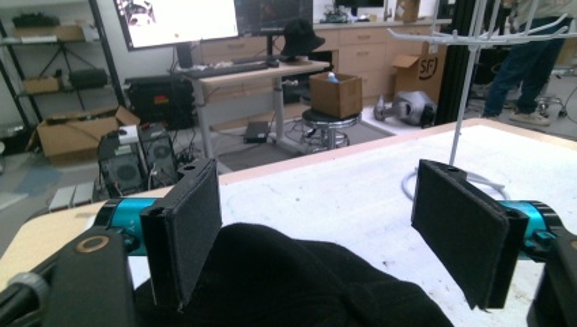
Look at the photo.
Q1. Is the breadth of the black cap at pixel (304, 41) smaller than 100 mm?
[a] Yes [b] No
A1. [b] No

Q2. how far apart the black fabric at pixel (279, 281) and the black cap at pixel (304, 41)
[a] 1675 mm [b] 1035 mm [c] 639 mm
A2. [a] 1675 mm

